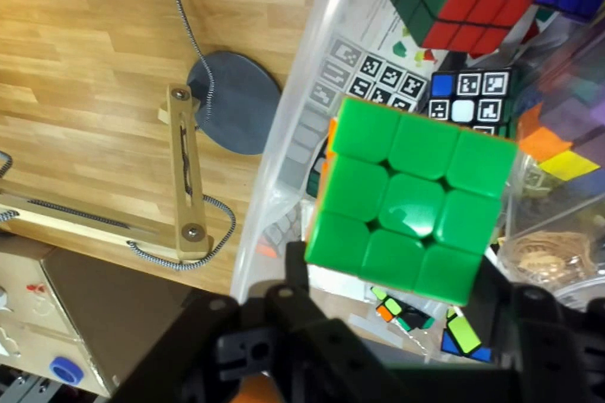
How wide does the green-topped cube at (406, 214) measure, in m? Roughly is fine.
0.06

